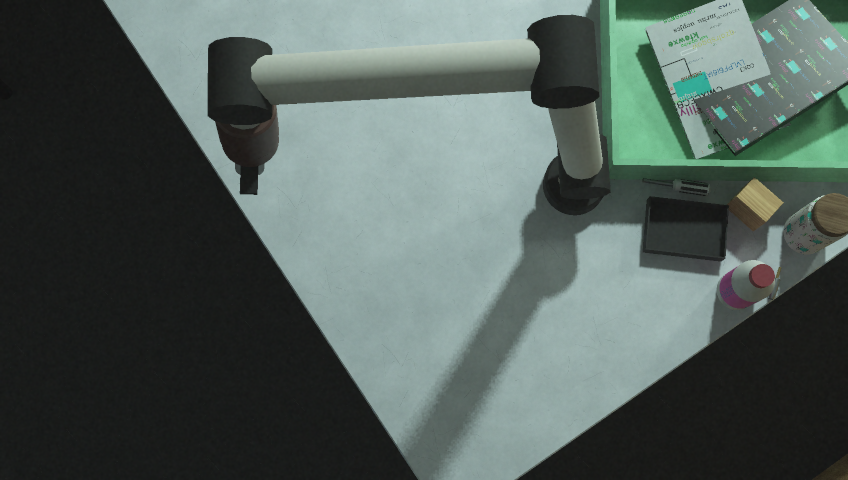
Euclidean the bottle seen at (746, 285)–the spot at (590, 202) (m) = 0.24
Euclidean the screwdriver seen at (684, 186)–the book seen at (706, 63) (m) = 0.18
Euclidean the block seen at (754, 204)–the spot at (590, 79) (m) = 0.54
Euclidean the spot at (667, 133)–the spot at (610, 155) (m) = 0.12
Euclidean the spot at (551, 139)–the spot at (519, 332) (m) = 0.28
